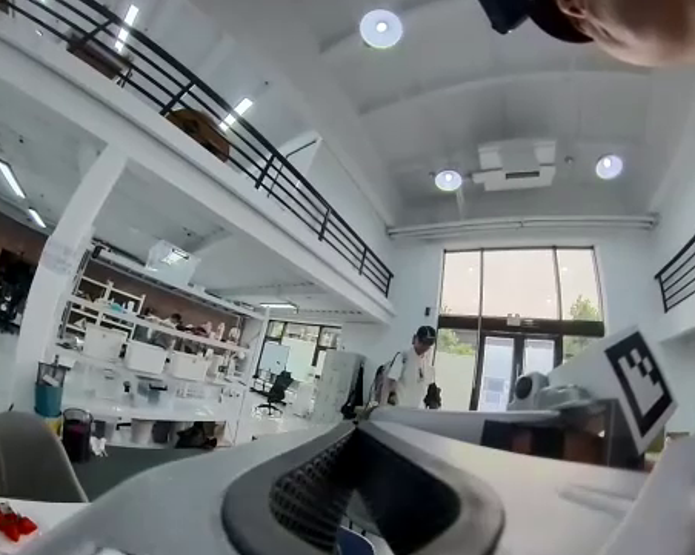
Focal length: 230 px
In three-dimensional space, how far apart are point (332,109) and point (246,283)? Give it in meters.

3.871 m

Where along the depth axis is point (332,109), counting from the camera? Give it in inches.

Looks like 154.4 in.

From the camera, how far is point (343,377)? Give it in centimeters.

Maybe 483.8 cm.

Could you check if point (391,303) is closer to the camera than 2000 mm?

No

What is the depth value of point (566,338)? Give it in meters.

It's 3.345 m away.

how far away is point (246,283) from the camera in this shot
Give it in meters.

4.880 m from the camera.

